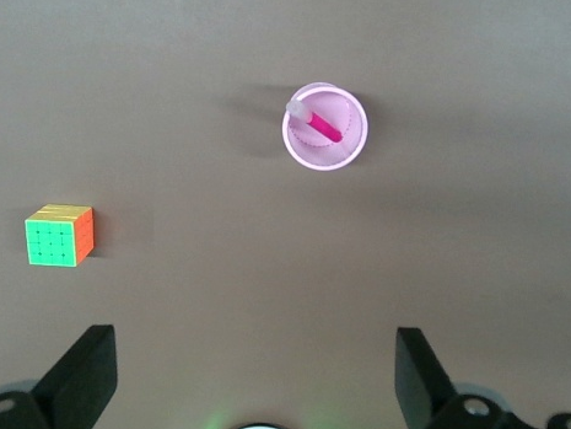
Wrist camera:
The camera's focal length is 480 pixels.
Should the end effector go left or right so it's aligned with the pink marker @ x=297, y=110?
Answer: right
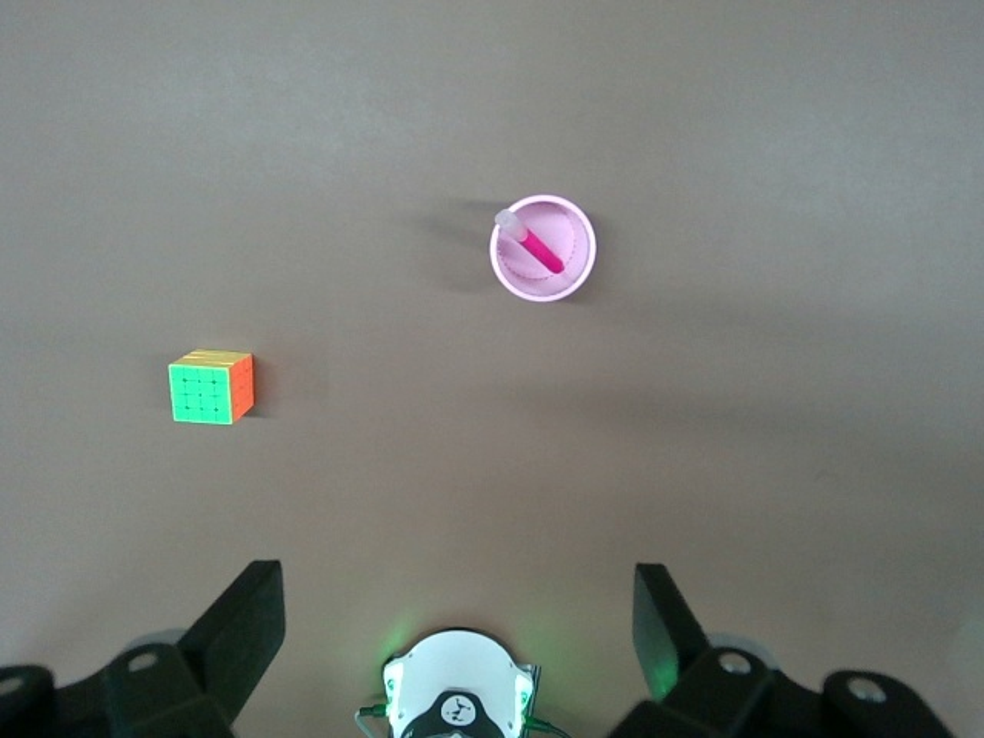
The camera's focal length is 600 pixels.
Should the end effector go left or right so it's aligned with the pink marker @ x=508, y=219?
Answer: right
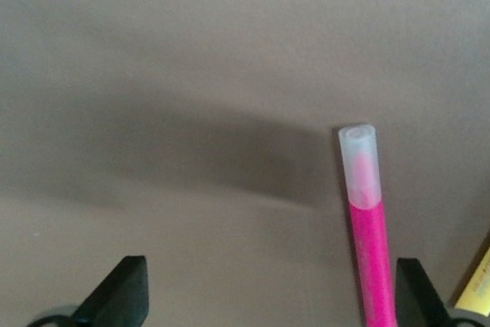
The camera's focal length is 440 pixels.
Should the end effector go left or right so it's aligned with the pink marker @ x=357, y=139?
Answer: right
